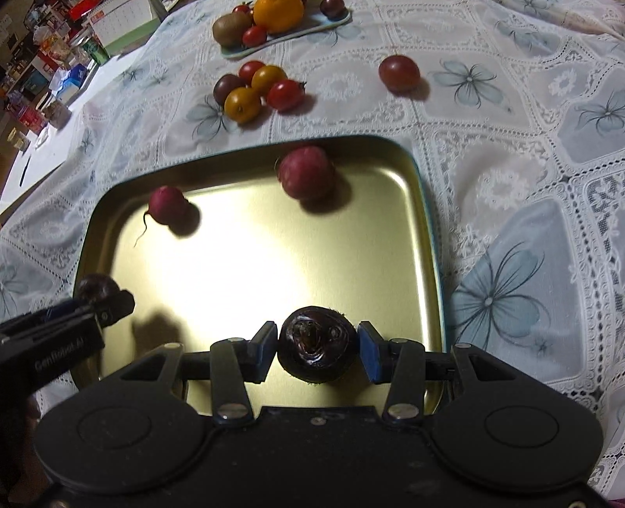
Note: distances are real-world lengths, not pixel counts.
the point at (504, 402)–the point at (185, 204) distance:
10.1 in.
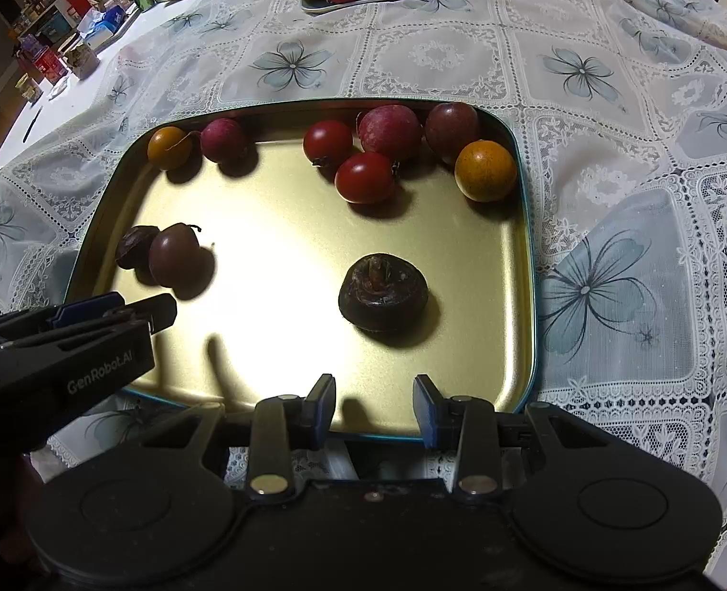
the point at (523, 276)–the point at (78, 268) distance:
12.1 in.
